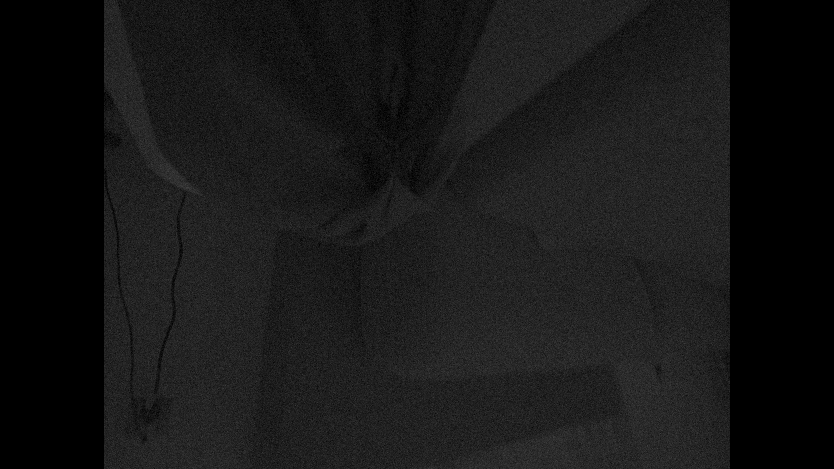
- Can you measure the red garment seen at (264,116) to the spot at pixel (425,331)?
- 60.4 centimeters.
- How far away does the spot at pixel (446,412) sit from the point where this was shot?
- 92.8 centimeters.
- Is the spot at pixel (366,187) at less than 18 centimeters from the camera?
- Yes.
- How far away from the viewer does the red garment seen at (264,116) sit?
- 9.3 centimeters.
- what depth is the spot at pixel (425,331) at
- 64.7 centimeters.
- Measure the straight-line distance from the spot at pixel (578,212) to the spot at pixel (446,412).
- 65.3 centimeters.
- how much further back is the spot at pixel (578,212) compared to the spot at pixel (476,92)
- 37.5 centimeters.
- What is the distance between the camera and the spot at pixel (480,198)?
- 70.1 centimeters.
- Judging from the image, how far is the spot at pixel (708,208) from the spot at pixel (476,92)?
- 71.2 centimeters.
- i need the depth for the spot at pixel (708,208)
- 74.0 centimeters.
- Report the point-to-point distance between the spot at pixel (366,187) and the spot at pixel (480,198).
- 62.3 centimeters.
